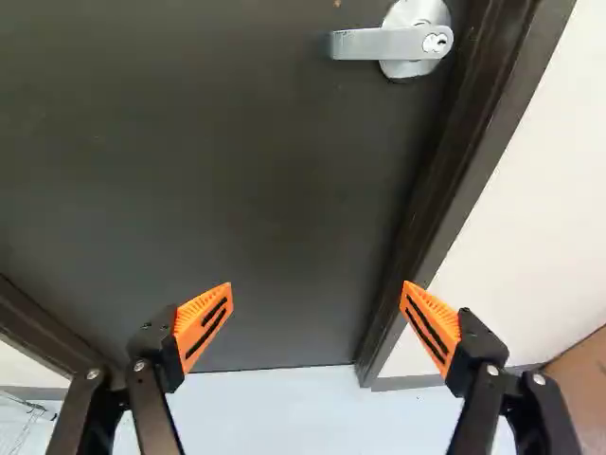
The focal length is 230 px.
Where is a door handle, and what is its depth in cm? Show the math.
Pixel: (365, 43)
Opposite edges: (329, 40), (454, 40)
Apparent size = 454 - 329 = 125 px
True size ≈ 12.5 cm
Distance from the camera = focal length * true size / apparent size = 230 * 12.5 / 125 = 23.0 cm
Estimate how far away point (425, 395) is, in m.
0.826
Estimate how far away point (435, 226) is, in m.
0.363
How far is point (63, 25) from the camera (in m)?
0.247
